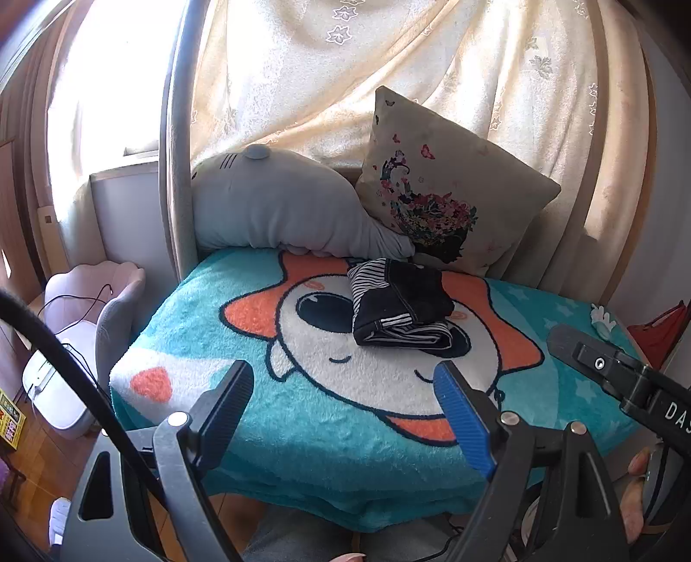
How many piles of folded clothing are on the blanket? Just one
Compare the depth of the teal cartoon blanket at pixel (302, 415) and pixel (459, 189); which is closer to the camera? The teal cartoon blanket at pixel (302, 415)
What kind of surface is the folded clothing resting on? It is resting on a soft, fuzzy teal blanket with a cartoon face on it.
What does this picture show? Two black grippers reach toward a folded black-and-white striped garment on a teal cartoon blanket, with a plush cushion and a floral pillow behind it in front of cream curtains.
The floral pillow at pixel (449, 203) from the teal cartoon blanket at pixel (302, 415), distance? About 0.397 meters
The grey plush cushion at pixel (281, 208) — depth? About 0.434 meters
